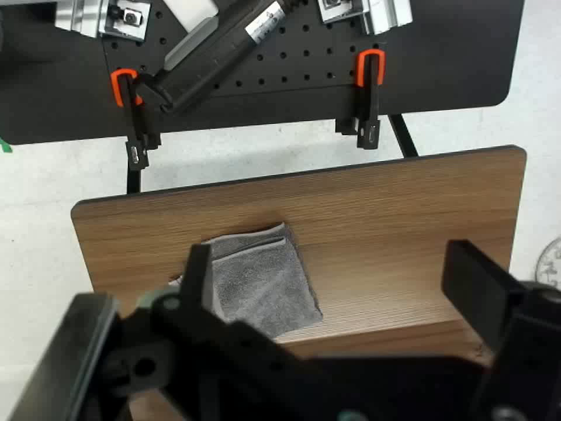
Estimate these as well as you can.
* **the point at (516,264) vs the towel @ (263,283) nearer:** towel @ (263,283)
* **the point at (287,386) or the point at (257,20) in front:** point at (287,386)
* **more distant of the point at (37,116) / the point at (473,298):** point at (37,116)
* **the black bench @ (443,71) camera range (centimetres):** 53.3
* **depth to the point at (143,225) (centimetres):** 58.8
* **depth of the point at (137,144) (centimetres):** 48.2
